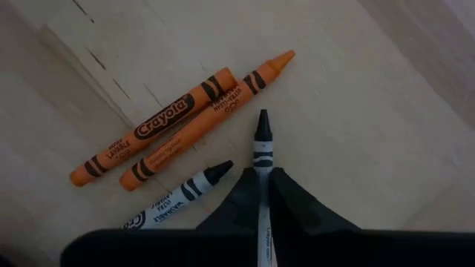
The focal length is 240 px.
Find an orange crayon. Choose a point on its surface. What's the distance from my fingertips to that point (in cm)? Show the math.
Where the fingertips would meet: pixel (263, 175), depth ≈ 10.9 cm
Orange crayon: pixel (263, 76), depth ≈ 9.5 cm
Forward = object depth - fingertip depth = 9.5 - 10.9 = -1.4 cm
Right of the fingertips ≈ -0.1 cm
Down from the fingertips ≈ -4.1 cm
Total distance = √(forward² + right² + down²) = √((-1.4)² + (-0.1)² + (-4.1)²) = 4.3 cm
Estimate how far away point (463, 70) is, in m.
0.100
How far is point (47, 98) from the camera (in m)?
0.097
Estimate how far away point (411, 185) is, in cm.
10.5
